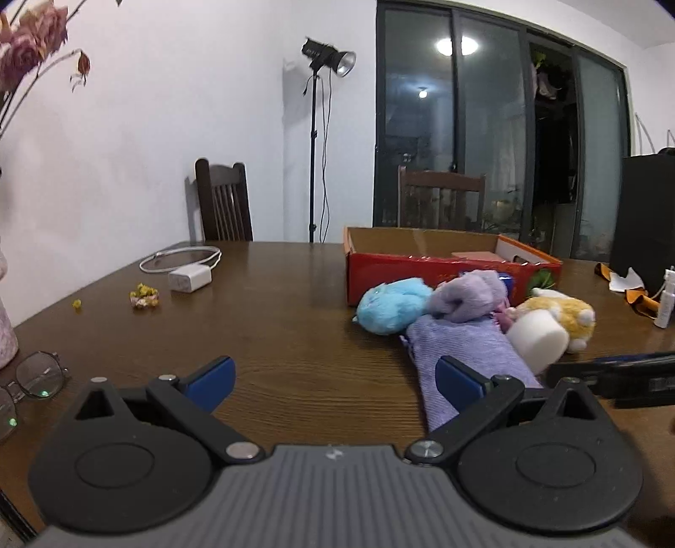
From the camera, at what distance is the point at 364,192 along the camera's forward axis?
79.07 inches

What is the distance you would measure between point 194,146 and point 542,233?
3499 millimetres

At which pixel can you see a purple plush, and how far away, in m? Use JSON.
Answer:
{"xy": [468, 302], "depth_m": 0.263}

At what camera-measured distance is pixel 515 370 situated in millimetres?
197

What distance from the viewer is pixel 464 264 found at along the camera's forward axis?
1.230 ft

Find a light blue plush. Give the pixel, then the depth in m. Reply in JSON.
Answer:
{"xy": [392, 308], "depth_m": 0.315}

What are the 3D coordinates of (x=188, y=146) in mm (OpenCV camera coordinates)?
(-438, -403, 803)

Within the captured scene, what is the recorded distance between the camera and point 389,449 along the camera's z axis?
0.061m

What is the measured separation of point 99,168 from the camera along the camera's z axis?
46.5cm

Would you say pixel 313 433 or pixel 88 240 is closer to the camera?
pixel 313 433

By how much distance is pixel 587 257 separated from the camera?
81.73 inches

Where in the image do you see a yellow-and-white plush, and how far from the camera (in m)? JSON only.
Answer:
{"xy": [561, 314], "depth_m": 0.268}

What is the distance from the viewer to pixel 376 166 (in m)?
2.036

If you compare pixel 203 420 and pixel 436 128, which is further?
pixel 436 128

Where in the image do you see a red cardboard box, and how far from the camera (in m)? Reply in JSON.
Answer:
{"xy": [422, 270], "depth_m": 0.382}

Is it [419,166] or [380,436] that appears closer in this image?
[380,436]

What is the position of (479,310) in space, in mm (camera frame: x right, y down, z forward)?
(128, 25, 261)

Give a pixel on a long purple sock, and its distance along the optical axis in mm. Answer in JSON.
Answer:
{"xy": [470, 340], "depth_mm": 240}

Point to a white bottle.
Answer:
(665, 302)

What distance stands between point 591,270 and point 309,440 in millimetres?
822

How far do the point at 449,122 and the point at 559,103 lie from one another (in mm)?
1667

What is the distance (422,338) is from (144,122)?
748mm

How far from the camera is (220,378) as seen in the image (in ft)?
0.407
